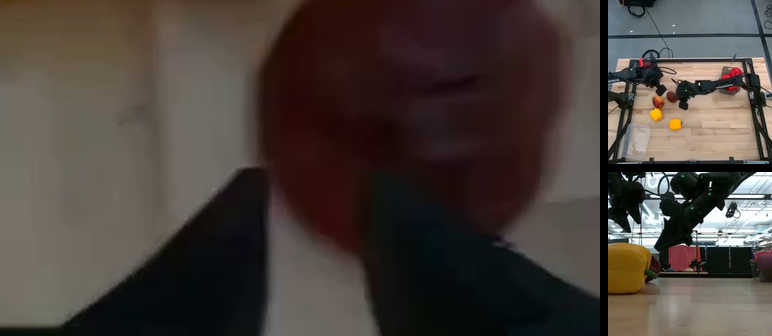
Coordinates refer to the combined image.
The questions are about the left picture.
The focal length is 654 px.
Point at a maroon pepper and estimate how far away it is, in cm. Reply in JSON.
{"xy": [415, 103], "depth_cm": 12.8}
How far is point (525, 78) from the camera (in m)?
0.14
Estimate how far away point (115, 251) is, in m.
0.19
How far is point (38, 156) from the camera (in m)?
0.21
